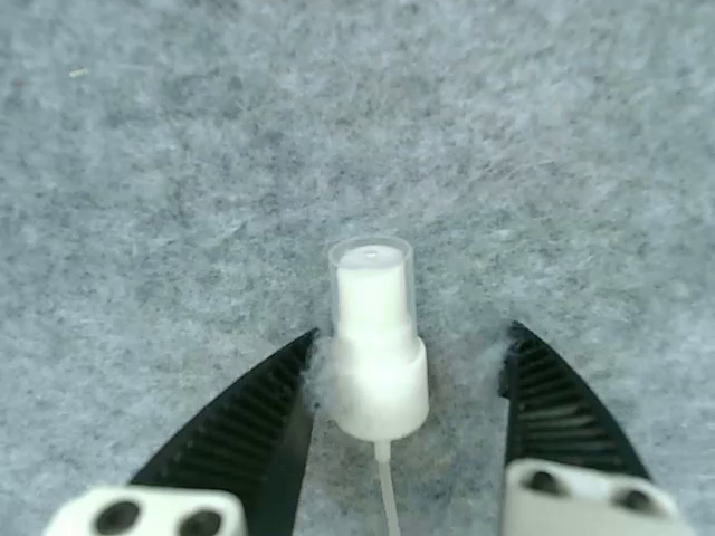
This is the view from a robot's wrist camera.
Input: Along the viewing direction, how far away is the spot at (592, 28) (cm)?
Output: 9.2 cm.
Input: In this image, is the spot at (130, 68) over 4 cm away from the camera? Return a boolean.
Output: True
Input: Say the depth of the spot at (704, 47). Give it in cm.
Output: 9.3 cm.
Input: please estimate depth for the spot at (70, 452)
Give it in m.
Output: 0.146 m.
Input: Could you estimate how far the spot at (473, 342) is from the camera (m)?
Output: 0.125 m.
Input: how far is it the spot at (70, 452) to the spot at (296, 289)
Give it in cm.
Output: 8.8 cm.
